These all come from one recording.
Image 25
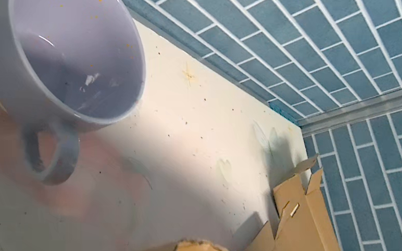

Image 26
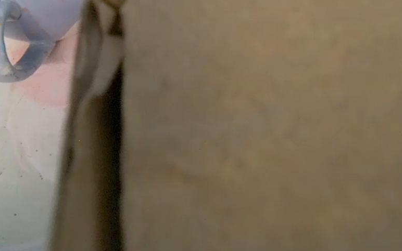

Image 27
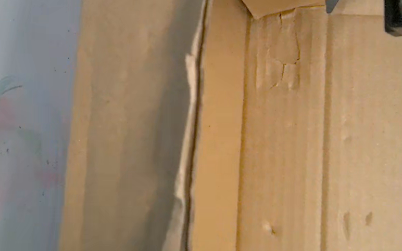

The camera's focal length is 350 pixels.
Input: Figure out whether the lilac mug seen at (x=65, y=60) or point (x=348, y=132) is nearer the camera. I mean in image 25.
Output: lilac mug seen at (x=65, y=60)
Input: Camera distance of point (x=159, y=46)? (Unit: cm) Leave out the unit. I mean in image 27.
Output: 9.1
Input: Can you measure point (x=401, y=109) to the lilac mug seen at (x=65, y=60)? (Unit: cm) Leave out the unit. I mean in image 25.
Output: 78.1
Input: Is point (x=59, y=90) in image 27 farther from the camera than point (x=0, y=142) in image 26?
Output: Yes
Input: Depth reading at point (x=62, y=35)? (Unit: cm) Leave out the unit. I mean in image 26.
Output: 20.2
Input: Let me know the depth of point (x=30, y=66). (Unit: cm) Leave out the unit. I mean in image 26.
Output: 18.3
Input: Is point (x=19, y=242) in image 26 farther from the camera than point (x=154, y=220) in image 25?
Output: No
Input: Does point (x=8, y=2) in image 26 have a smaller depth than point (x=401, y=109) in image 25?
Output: Yes
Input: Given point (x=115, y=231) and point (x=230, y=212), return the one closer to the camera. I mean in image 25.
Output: point (x=115, y=231)
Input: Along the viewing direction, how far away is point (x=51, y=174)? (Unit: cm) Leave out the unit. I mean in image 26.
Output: 19.4
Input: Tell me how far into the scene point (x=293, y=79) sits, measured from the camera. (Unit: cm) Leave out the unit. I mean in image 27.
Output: 24.8
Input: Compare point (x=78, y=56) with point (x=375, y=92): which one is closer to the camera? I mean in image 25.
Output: point (x=78, y=56)
